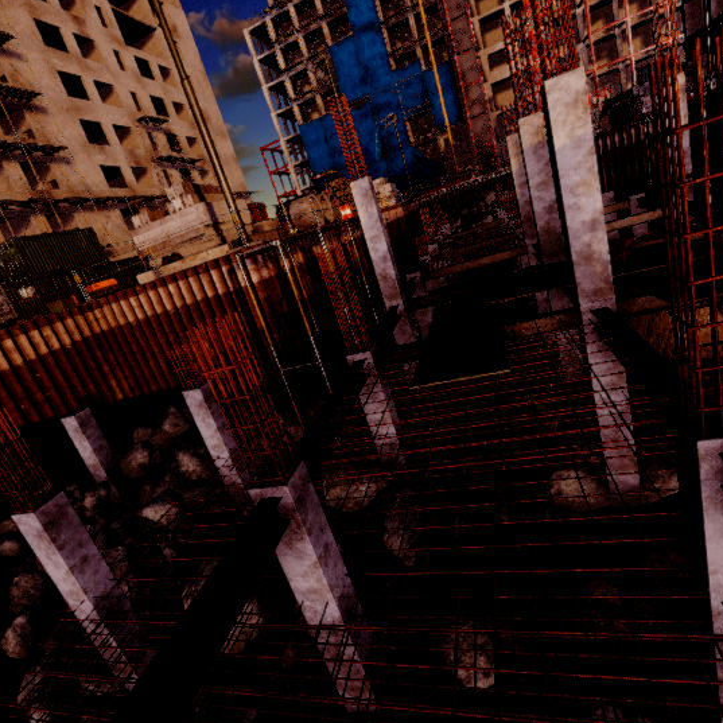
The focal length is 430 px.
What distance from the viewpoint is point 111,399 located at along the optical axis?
17323mm

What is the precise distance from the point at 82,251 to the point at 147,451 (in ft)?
73.2

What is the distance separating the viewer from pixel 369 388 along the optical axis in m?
10.4

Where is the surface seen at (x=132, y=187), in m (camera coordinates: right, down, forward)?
(-23.02, -17.36, 42.12)

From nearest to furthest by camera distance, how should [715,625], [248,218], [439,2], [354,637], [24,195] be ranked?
[715,625], [354,637], [248,218], [24,195], [439,2]

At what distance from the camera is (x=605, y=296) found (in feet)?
27.8

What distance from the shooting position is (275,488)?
5591 millimetres

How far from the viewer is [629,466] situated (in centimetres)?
964

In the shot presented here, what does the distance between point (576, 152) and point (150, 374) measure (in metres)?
16.9

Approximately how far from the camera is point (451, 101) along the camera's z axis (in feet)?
202

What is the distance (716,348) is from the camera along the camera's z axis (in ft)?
12.7

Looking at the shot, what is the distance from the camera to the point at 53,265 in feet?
89.5

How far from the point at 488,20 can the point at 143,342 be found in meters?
69.4

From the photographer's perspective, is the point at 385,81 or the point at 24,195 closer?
the point at 24,195

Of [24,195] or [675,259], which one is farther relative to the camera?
[24,195]

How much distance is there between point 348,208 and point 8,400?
873 inches

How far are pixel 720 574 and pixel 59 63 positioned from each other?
52.7 meters

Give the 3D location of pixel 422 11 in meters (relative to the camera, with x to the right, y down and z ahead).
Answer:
(7.89, -46.78, 58.10)

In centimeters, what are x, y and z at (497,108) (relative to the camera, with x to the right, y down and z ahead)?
(2015, -3795, 6568)

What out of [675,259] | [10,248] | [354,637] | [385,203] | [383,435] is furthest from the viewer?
[385,203]

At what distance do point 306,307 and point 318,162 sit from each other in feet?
193

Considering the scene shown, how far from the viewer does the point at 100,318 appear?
17.4 meters
